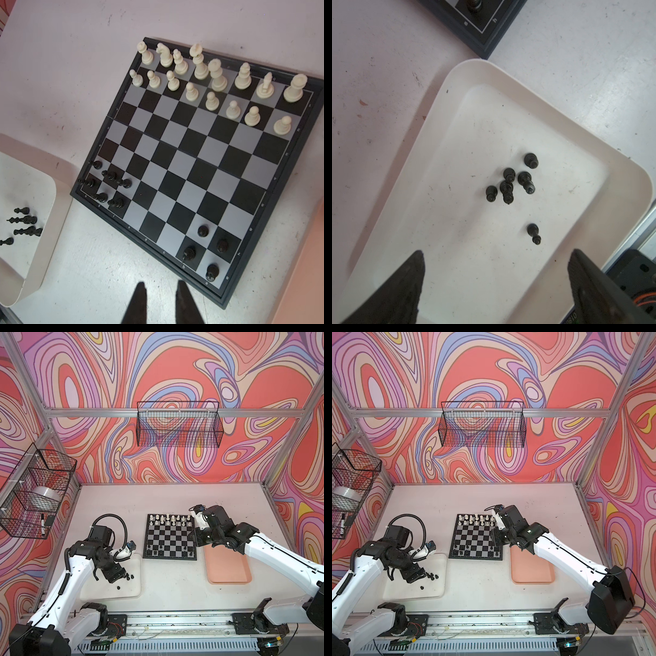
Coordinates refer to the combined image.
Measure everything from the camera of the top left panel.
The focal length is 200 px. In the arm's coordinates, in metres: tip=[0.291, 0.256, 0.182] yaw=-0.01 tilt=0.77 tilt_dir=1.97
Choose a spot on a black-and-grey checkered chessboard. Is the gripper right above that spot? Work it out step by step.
Black-and-grey checkered chessboard: pixel (193, 170)
Spot straight below the gripper: (204, 253)
Error right in the picture ≈ -0.009 m
Error up in the picture ≈ 0.090 m
Picture right, in the arm's axes = (cos(yaw), sin(yaw)) = (cos(-0.01), sin(-0.01)) = (1.000, -0.010)
Picture up, in the arm's axes = (-sin(yaw), cos(yaw)) = (0.010, 1.000)
Move = error right × picture right + error up × picture up = -0.009 × (1.000, -0.010) + 0.090 × (0.010, 1.000) = (-0.008, 0.090) m
Target = tip + move = (0.291, 0.256) + (-0.008, 0.090) = (0.283, 0.346) m
Distance to move = √((-0.008)² + 0.090²) = 0.090 m
Lined up (within 0.02 m)? 0.090 ≥ 0.02, so no
